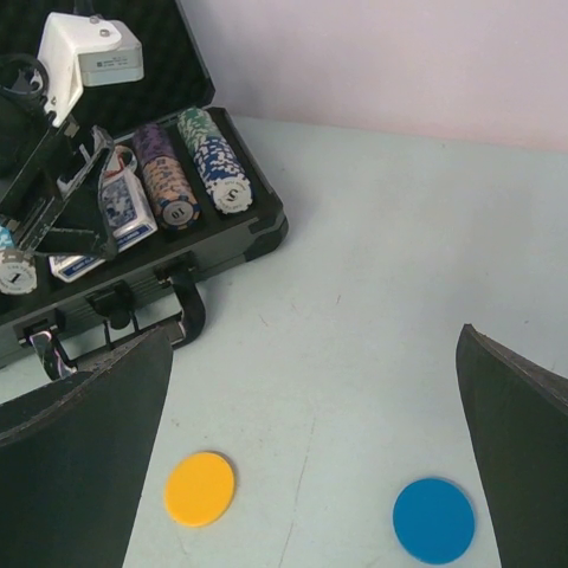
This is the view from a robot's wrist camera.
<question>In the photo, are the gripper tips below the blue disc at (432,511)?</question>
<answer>No.</answer>
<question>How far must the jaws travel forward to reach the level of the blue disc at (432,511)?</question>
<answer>Looks like 0.9 centimetres.</answer>
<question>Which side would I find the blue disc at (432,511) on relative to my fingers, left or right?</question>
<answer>That's right.</answer>
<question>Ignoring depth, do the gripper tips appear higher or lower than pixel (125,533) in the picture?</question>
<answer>In the picture, the gripper tips appear higher than pixel (125,533).</answer>
